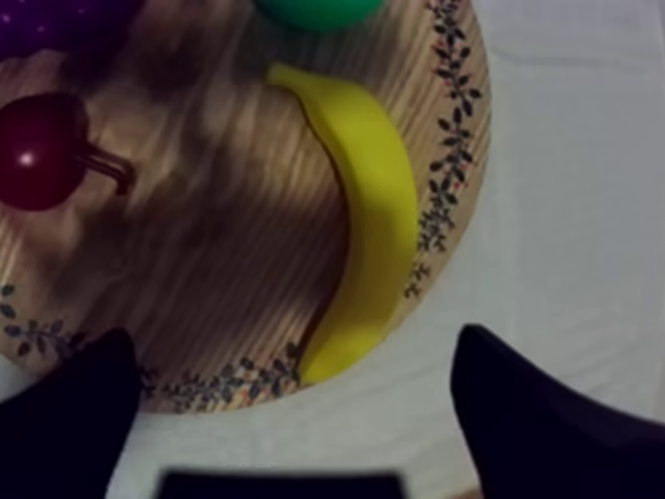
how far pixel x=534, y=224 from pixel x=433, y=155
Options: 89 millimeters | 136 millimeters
89 millimeters
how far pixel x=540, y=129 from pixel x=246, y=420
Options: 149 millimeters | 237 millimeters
237 millimeters
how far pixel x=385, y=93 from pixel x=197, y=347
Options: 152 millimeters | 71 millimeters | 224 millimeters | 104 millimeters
152 millimeters
